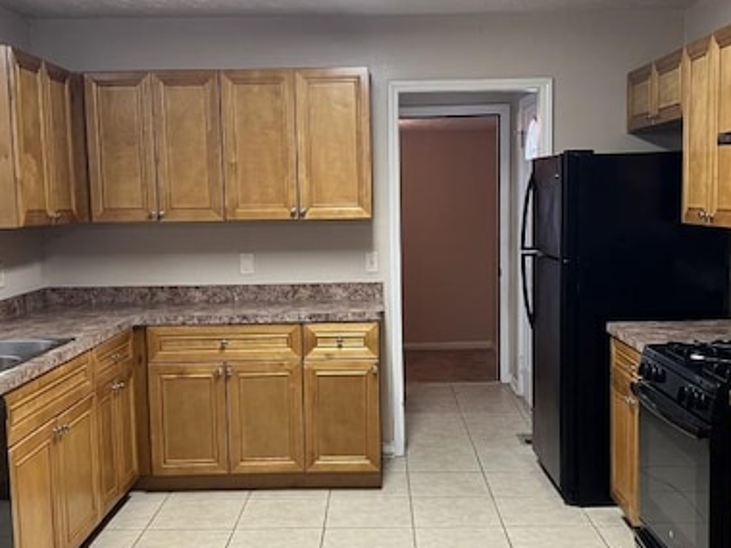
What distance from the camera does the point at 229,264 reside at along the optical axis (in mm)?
4970

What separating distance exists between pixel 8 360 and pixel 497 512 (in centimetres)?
226

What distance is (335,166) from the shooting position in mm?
4605

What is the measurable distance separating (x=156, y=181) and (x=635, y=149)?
2.68m

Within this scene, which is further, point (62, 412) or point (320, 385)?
point (320, 385)

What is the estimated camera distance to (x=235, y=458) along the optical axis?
4410mm

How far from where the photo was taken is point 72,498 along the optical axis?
3491 millimetres

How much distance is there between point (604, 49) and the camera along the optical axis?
16.0ft

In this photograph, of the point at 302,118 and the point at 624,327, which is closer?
the point at 624,327

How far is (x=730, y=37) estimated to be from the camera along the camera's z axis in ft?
10.9

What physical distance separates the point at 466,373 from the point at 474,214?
5.90 ft

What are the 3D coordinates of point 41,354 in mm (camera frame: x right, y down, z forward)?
(-1227, 307, 3281)

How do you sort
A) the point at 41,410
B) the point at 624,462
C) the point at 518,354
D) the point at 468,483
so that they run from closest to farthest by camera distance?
the point at 41,410 → the point at 624,462 → the point at 468,483 → the point at 518,354

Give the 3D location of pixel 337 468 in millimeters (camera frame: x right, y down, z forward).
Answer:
(-143, 997, 4400)

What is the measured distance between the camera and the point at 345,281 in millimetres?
4972

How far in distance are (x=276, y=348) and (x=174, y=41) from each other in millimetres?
1853

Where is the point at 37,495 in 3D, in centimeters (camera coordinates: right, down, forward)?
(-120, 81, 314)

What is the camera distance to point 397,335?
5.02 m

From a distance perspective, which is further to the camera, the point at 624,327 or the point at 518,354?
the point at 518,354

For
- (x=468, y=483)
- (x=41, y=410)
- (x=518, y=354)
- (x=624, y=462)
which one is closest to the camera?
(x=41, y=410)

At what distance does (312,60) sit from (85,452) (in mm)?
2458

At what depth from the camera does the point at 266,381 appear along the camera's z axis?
14.4 feet

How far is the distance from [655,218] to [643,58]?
136 cm
